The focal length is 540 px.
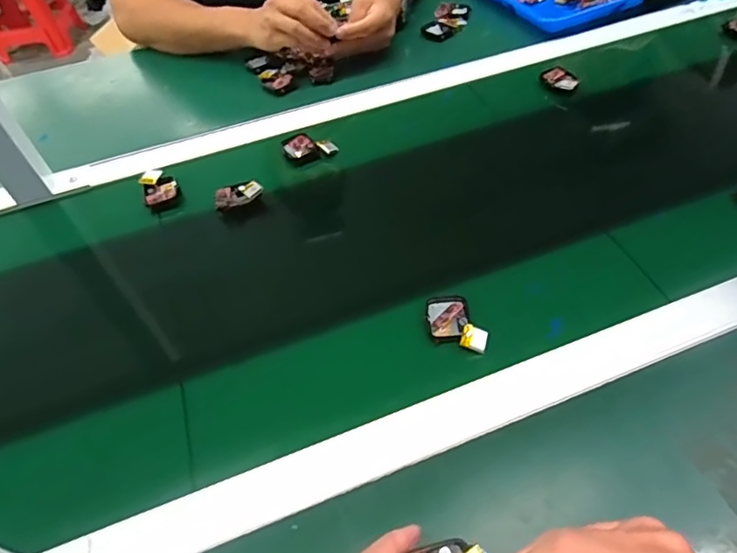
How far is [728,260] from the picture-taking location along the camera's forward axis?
0.547 m

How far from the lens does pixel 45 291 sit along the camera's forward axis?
0.705m

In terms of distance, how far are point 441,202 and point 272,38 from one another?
351 millimetres

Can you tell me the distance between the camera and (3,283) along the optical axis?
670 mm

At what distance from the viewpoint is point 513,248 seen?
823mm

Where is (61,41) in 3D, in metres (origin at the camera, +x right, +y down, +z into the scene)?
(-1.370, -1.058, 2.446)

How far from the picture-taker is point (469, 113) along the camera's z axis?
0.712 m

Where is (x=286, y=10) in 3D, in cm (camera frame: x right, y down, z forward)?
(-10.3, -34.0, 68.0)

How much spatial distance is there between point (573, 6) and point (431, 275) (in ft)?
1.542

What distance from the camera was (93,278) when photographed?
730 mm

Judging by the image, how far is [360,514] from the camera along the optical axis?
1.230 feet

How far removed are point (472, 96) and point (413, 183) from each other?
0.203m

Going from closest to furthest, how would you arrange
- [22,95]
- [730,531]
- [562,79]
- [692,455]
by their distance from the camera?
[730,531]
[692,455]
[562,79]
[22,95]

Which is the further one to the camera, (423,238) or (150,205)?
(423,238)

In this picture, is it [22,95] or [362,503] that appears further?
[22,95]

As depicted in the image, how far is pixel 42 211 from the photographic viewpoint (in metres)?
0.638

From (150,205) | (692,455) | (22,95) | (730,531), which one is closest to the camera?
(730,531)

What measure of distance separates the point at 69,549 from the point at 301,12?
60.7 cm

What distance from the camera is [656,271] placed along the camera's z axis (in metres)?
0.598

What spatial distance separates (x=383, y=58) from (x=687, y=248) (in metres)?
0.493

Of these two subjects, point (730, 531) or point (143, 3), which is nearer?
point (730, 531)

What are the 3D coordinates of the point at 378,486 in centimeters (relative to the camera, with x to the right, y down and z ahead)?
(0.8, 14.8, 38.4)

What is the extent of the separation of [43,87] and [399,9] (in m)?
0.533
